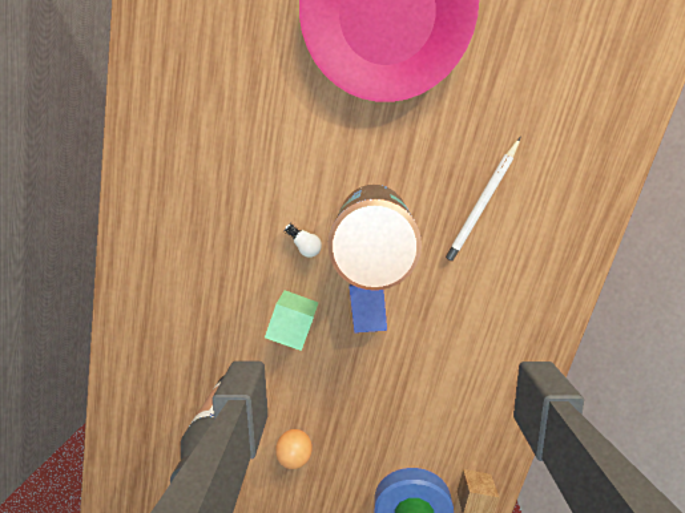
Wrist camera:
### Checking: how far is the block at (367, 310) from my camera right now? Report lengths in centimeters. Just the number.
40.2

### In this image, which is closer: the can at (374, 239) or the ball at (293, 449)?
can

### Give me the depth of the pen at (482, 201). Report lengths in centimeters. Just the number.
37.9

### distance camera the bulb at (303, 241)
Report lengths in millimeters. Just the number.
388

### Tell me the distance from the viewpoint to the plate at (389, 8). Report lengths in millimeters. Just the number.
345

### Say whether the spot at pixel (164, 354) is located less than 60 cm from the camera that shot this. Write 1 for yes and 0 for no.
1

